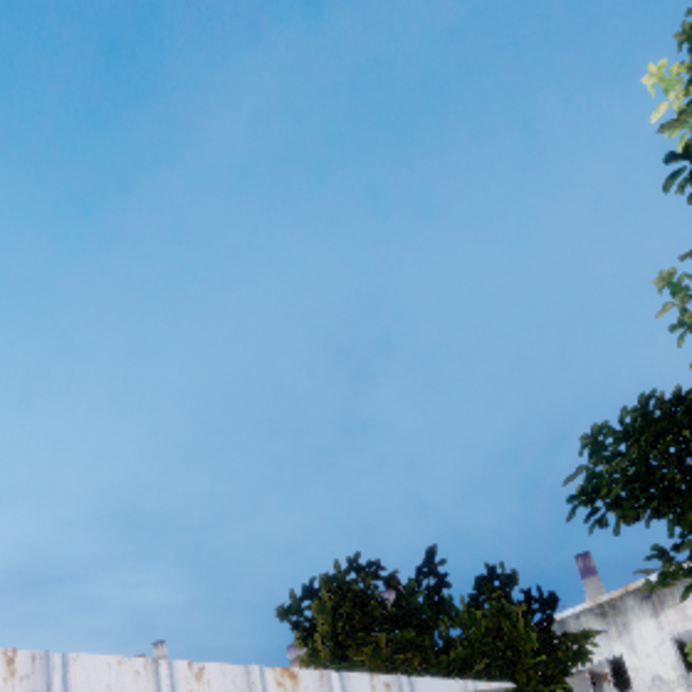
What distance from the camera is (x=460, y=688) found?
15.9ft

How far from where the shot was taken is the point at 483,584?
43.2 feet

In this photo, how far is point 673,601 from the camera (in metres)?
25.9

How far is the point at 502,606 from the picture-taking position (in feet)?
41.2

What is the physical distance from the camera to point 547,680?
40.8 feet

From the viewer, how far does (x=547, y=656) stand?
459 inches

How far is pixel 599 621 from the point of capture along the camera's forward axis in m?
28.0

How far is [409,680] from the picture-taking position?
15.3ft
